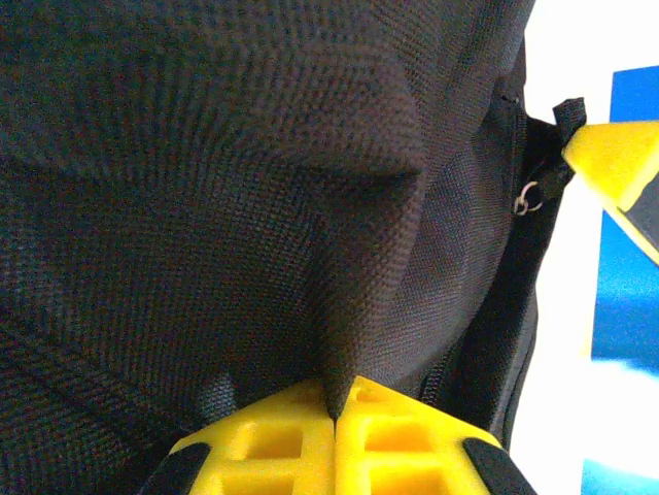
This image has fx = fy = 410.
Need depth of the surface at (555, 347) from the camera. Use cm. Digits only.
59.5
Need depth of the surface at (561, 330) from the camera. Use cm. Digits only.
58.8
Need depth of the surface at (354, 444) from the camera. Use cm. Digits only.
6.3
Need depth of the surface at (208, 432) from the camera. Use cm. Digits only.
6.8
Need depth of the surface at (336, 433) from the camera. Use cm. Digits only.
6.7
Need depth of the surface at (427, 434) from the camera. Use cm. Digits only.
6.8
